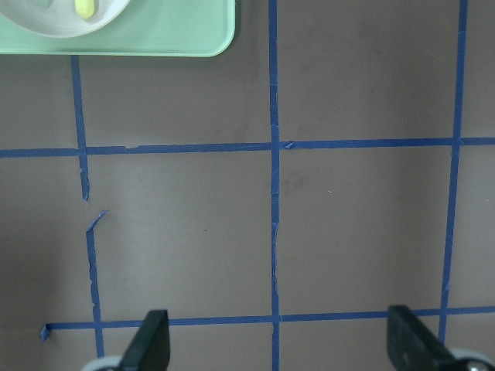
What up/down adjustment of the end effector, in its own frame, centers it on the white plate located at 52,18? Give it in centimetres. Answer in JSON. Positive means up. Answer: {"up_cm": 22.8}
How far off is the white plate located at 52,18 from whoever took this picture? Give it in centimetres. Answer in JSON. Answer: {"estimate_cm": 42.3}
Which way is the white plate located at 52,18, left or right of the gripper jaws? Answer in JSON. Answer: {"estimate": "left"}
